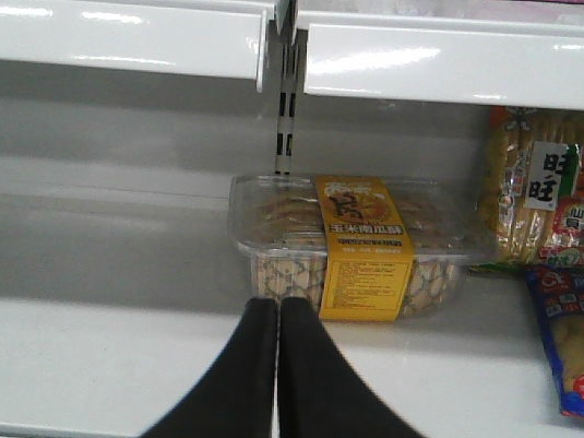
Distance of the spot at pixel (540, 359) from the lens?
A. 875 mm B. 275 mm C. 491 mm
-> C.
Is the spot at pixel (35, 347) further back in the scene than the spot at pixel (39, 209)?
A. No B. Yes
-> A.
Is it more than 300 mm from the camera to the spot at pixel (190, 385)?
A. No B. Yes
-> B.
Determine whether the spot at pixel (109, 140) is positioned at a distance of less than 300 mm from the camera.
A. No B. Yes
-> A.
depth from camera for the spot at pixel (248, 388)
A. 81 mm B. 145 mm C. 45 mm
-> A.
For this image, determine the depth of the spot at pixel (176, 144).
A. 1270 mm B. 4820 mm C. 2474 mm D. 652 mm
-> D.
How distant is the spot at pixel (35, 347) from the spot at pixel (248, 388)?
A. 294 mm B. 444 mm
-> B.
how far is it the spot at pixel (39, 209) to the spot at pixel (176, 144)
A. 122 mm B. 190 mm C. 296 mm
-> B.
